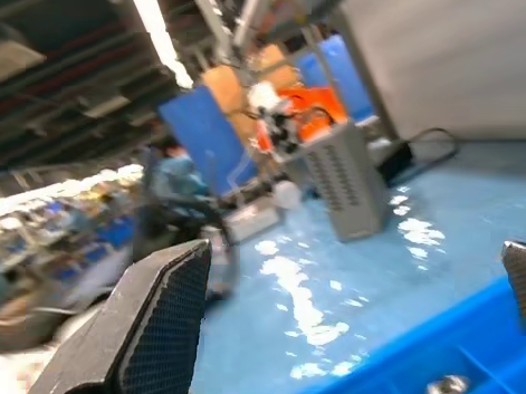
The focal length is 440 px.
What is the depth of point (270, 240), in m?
0.918
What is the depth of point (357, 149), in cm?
70.3
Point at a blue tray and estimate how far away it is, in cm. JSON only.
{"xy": [434, 347], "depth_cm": 30.2}
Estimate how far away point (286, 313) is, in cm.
57.5
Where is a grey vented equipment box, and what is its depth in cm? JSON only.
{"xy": [347, 180], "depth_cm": 68.0}
